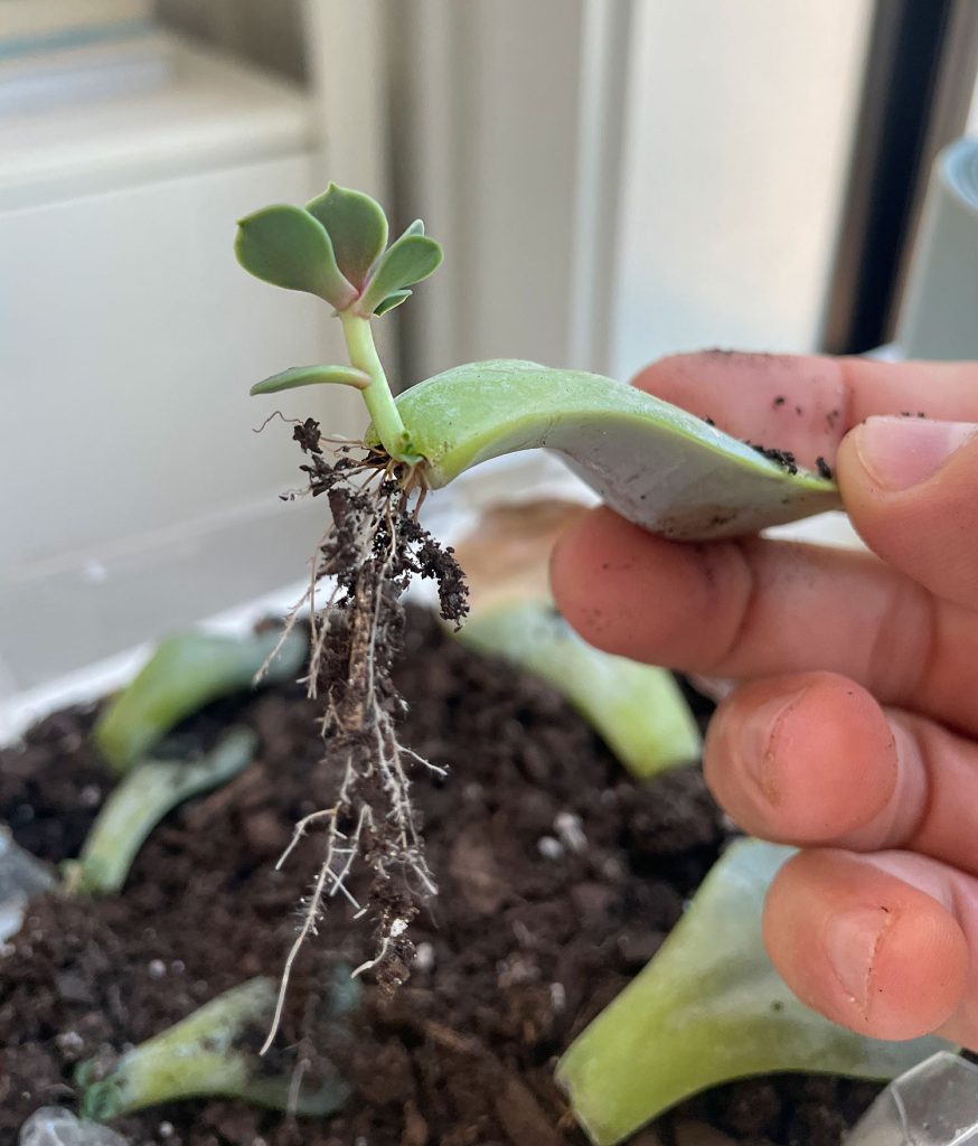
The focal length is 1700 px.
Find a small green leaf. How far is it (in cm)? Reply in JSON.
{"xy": [594, 683], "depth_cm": 22.5}
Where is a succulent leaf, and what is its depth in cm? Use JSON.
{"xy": [188, 686], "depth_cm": 22.3}
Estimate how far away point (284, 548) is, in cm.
29.0
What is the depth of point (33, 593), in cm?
27.0
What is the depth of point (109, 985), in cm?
18.3
